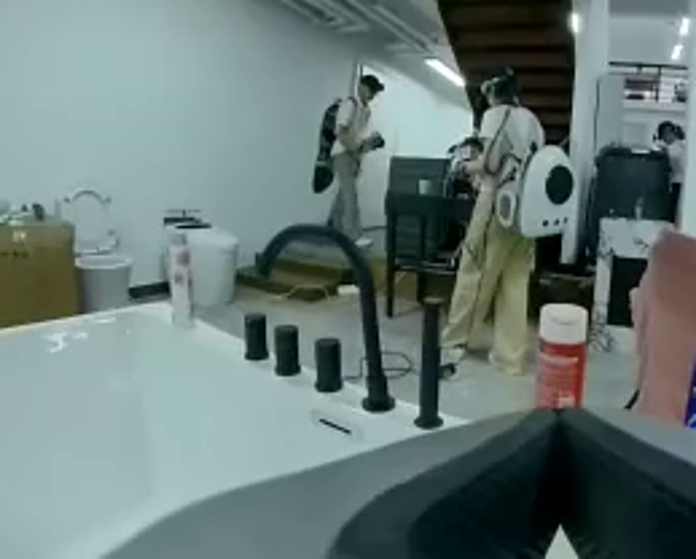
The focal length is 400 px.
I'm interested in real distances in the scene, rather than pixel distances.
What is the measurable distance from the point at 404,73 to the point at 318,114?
1719 mm

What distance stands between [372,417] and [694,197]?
8.426 feet

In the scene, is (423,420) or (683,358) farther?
(683,358)

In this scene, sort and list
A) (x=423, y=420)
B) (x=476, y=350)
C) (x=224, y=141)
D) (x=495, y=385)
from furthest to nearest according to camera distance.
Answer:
(x=224, y=141) > (x=476, y=350) > (x=495, y=385) > (x=423, y=420)

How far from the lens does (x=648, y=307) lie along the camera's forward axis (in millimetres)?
832

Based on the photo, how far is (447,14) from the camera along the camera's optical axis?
336.9 cm

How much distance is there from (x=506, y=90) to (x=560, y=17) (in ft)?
6.545

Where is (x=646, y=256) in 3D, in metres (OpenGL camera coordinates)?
(1.617, 0.079, -1.847)

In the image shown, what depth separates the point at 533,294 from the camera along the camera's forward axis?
2726mm

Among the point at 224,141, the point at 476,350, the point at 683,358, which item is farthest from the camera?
the point at 224,141

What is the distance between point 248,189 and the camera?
4.003m

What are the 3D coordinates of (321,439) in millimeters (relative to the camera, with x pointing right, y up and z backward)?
(-56, -269, -732)

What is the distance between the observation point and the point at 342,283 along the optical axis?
3.652m

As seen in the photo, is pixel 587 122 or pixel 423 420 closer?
pixel 423 420

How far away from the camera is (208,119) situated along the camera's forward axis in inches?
137.45

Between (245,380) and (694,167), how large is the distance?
8.903ft

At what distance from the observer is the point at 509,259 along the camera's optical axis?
1.938 meters

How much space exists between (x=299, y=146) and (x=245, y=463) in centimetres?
387.2

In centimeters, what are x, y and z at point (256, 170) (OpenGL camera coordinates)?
(-88.5, 97.9, -400.9)

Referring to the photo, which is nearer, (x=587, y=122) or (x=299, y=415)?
(x=299, y=415)

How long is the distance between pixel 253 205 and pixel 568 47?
335.7 centimetres

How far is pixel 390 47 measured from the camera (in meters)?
4.814

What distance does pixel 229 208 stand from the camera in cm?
388.8
